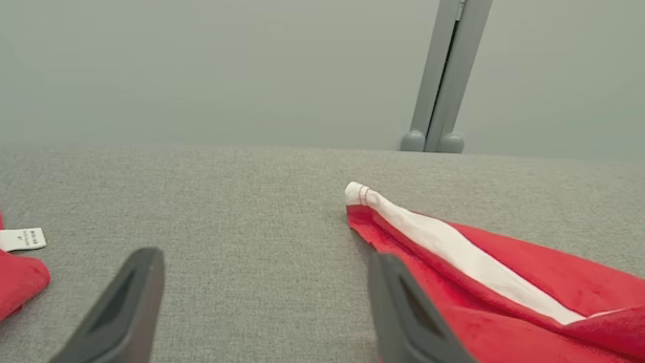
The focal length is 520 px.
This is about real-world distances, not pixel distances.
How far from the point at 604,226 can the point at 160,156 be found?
38.2 centimetres

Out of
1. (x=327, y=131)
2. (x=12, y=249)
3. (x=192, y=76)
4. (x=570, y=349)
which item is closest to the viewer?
(x=570, y=349)

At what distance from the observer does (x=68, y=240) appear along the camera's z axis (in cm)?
33.7

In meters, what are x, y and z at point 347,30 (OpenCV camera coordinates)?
(0.034, -0.224, 0.810)

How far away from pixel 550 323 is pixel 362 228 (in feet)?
0.452

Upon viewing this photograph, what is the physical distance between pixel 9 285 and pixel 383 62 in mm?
680

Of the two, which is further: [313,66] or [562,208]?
[313,66]

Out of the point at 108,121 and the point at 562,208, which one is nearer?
the point at 562,208

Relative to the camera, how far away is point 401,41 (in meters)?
0.829

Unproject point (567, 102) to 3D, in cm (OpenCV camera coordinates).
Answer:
(39.6, -12.6, 91.2)

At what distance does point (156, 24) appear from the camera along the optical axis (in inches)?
29.92

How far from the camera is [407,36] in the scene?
828 mm

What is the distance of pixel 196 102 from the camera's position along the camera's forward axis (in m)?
0.826

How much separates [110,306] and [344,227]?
1.014 ft

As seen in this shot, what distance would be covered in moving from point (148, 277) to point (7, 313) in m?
0.227

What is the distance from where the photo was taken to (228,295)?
0.310 metres

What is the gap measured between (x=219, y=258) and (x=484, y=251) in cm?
17.8

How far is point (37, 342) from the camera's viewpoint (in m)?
0.259

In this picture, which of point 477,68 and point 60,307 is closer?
point 60,307

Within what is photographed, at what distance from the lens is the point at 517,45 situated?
855 mm

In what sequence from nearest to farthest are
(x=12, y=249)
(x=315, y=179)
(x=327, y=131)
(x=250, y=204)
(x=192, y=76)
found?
(x=12, y=249), (x=250, y=204), (x=315, y=179), (x=192, y=76), (x=327, y=131)

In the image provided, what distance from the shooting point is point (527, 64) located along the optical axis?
0.870 meters

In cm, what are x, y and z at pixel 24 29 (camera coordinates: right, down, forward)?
(-44.3, -22.9, 73.0)
